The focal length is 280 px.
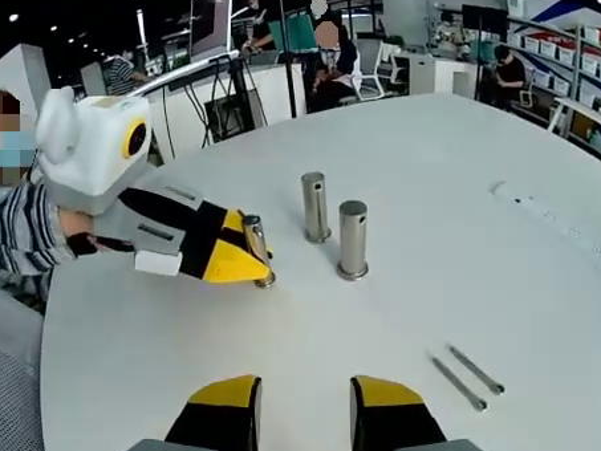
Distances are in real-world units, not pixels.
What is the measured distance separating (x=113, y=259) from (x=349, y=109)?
1.963 feet

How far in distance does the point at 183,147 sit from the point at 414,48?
406.7cm

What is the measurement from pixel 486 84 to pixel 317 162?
383.9 cm

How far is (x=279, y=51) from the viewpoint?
62.34 inches

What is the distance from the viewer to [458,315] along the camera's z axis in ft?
0.59

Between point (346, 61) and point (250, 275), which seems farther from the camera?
point (346, 61)

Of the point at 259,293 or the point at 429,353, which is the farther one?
the point at 259,293

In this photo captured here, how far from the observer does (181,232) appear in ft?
0.58

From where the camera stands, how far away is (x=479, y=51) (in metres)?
2.50

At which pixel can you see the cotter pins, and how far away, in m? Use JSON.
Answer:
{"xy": [476, 372], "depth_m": 0.142}

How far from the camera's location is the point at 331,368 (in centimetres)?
16.4

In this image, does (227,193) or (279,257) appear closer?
(279,257)

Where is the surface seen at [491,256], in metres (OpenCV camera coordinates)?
(0.184, 0.025, 0.222)

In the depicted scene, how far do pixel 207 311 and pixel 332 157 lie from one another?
0.29m

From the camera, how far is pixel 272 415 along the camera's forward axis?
0.14 meters

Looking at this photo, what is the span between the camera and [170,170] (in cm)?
46.3

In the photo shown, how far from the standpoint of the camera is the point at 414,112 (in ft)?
2.01

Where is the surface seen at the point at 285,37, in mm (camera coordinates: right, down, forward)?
(-80, -1196, 1477)
